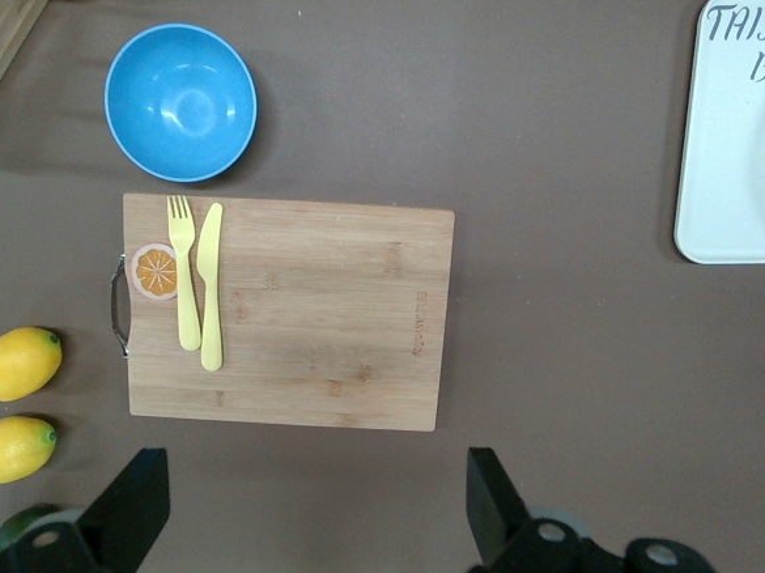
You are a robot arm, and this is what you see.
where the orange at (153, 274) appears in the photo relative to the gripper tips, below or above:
above
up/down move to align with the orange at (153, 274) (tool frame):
up by 1.0 inches
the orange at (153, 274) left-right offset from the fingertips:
left by 7.4 inches
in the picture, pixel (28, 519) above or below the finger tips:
below
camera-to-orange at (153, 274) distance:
20.0 inches
